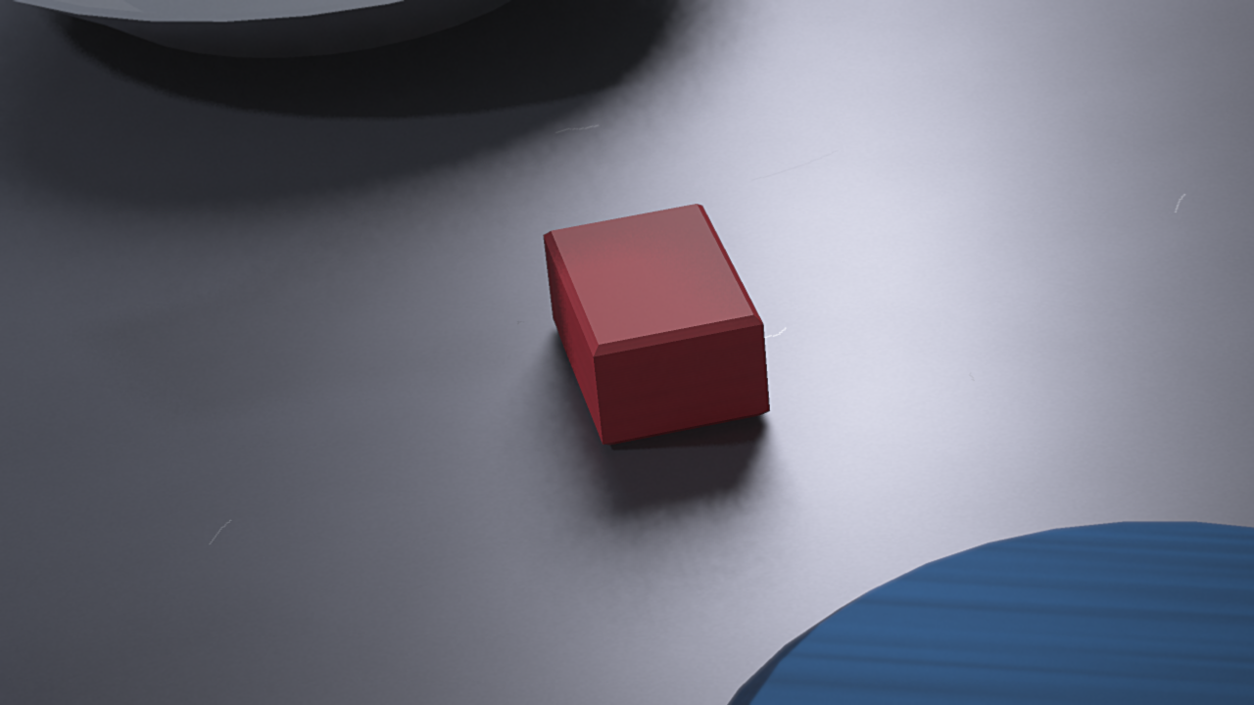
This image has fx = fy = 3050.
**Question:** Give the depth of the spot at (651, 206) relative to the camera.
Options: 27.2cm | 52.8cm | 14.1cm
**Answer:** 52.8cm

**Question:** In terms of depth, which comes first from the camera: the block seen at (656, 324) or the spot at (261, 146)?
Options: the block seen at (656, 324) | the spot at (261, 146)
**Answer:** the block seen at (656, 324)

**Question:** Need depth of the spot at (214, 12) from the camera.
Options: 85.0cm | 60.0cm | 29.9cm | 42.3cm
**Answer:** 60.0cm

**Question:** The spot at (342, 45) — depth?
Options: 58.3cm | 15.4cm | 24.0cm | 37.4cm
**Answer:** 58.3cm

